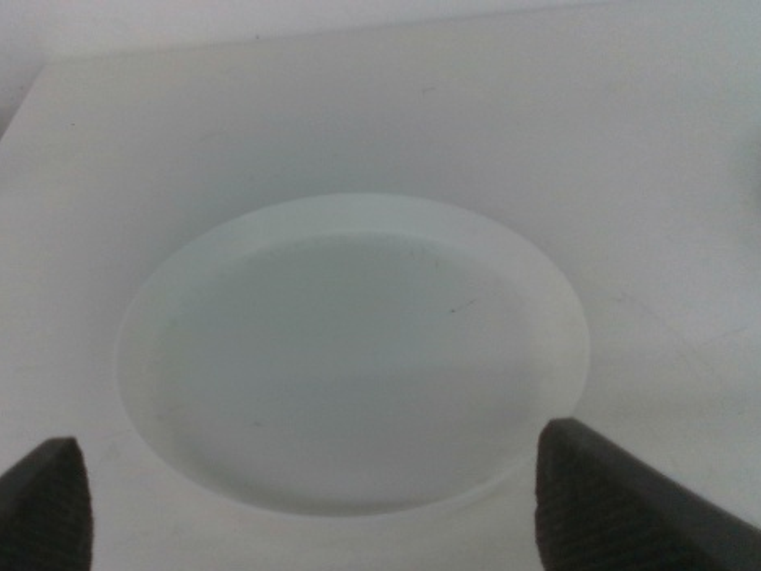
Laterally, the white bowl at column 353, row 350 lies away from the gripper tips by 21mm to the right.
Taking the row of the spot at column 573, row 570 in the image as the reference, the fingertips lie above it.
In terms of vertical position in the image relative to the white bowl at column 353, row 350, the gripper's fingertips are further down.
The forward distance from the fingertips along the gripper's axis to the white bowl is 179mm.
